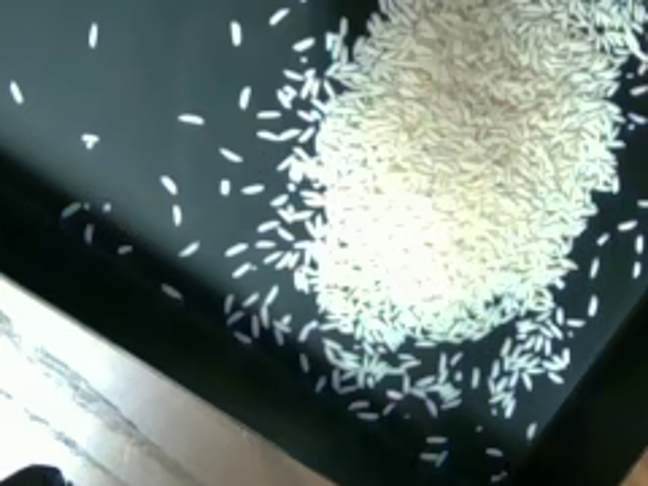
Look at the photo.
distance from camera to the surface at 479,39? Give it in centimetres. It's 27.0 cm away.
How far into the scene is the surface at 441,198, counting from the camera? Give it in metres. Roughly 0.279 m.
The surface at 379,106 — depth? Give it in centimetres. About 27.2 cm from the camera.
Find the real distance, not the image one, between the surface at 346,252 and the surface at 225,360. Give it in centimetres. About 5.0 cm.
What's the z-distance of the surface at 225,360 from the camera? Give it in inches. Depth: 10.9 in.
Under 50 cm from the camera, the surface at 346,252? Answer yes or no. yes
